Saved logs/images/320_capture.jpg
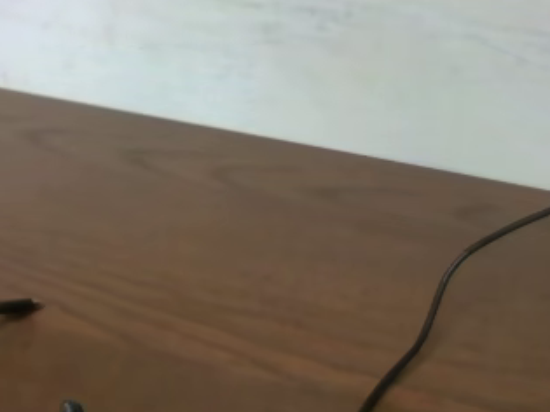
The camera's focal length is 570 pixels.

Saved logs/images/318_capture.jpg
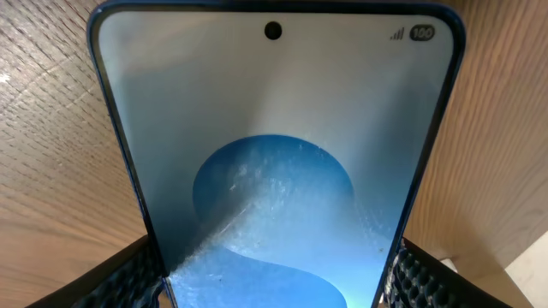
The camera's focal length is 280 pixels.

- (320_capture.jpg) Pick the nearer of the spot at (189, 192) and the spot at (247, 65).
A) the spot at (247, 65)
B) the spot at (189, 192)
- B) the spot at (189, 192)
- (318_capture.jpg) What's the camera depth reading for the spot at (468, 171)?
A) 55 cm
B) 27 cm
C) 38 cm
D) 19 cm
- B) 27 cm
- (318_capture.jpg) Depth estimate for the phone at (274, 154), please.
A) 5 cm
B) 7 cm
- B) 7 cm
